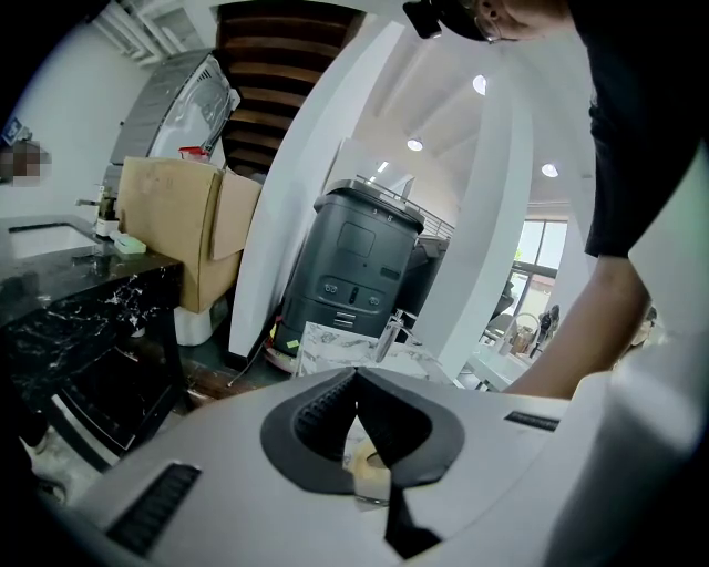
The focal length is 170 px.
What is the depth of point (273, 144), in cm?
153.6
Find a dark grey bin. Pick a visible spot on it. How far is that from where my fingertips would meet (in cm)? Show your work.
Where the fingertips would meet: at (365, 362), depth: about 11.0 cm
Dark grey bin: at (356, 265), depth: about 76.8 cm
Forward = object depth - fingertip depth = 76.8 - 11.0 = 65.8 cm
Right of the fingertips: about 0.3 cm
Down from the fingertips: about -14.8 cm
Total distance = sqrt(forward^2 + right^2 + down^2) = sqrt(65.8^2 + 0.3^2 + (-14.8)^2) = 67.4 cm
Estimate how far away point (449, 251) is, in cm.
74.1
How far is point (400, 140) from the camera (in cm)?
403.4
